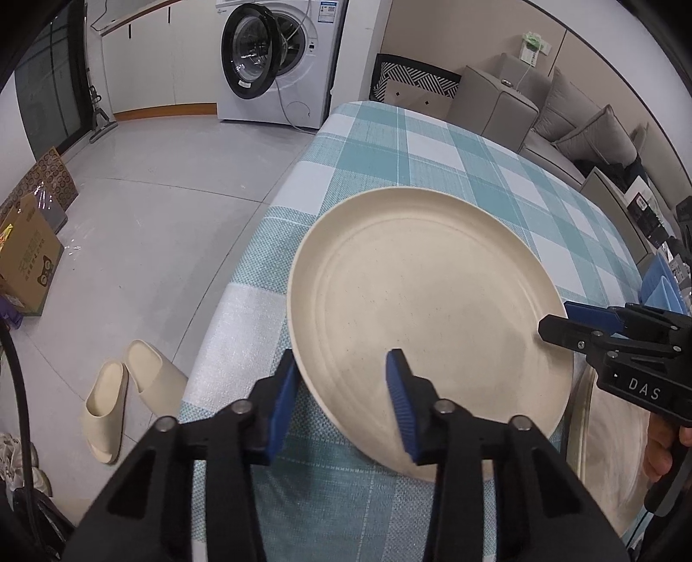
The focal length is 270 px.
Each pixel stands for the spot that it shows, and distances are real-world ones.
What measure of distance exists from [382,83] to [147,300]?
5.489ft

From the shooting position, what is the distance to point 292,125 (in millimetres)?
1131

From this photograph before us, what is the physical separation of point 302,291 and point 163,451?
0.102 m

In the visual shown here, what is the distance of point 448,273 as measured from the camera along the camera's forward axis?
175mm

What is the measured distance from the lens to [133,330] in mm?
538

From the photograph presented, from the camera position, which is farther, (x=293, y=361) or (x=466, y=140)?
(x=466, y=140)

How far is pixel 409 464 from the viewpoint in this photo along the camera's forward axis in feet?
0.297

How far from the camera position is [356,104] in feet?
1.171

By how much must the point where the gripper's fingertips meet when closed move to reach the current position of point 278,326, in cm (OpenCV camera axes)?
(-3.6, -1.3, 1.2)

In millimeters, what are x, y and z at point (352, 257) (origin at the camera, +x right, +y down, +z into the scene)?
(5, -19, 167)

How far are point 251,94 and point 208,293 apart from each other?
854mm

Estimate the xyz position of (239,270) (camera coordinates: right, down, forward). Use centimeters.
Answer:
(-6.6, -1.0, 15.8)

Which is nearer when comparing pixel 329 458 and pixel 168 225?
pixel 329 458

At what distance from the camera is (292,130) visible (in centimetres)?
116.3

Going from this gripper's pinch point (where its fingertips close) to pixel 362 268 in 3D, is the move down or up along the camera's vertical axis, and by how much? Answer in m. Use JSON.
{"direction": "up", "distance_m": 0.046}

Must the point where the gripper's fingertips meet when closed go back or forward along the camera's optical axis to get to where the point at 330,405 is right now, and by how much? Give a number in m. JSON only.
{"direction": "back", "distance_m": 0.024}

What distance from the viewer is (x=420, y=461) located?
6.4 centimetres

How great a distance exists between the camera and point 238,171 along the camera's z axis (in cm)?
93.0

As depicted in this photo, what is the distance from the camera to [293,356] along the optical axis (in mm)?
113

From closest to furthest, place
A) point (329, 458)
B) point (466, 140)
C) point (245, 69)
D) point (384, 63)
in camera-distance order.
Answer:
1. point (329, 458)
2. point (466, 140)
3. point (245, 69)
4. point (384, 63)

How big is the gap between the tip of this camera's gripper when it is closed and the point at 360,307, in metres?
0.033

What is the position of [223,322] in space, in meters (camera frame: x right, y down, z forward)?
(-0.068, 0.020, 0.138)

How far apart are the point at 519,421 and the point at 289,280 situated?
113mm

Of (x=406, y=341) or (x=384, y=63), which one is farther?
(x=384, y=63)

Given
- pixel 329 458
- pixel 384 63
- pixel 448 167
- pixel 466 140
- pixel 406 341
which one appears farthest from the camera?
pixel 384 63

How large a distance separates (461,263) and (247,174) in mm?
973

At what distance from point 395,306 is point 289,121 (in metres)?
1.310
